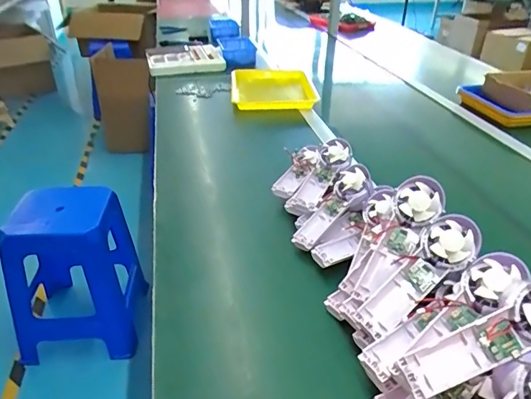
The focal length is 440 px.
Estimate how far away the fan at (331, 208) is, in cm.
70.8
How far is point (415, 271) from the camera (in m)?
0.509
